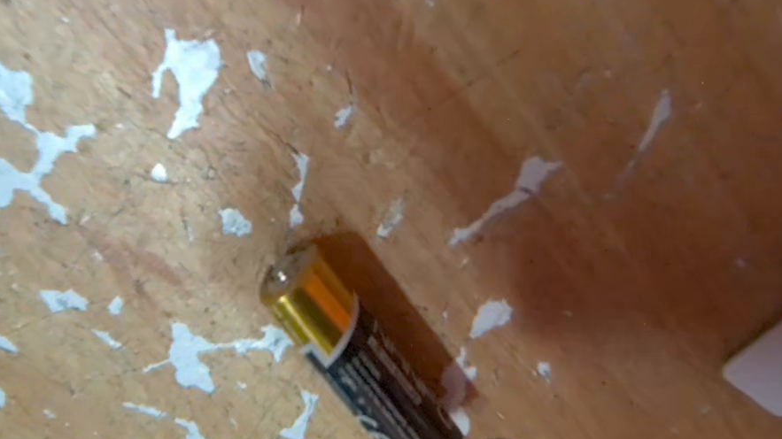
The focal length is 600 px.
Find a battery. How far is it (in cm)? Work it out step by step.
Pixel: (339, 335)
Edges: (335, 390), (393, 344)
Apparent size = √((393 - 335)² + (390 - 344)²) = 74 px
Actual size ≈ 1.3 cm
Depth = focal length · actual size / apparent size = 600 · 1.3 / 74 = 10.5 cm
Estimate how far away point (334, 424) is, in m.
0.133
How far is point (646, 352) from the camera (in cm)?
11.4
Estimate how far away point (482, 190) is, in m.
0.106
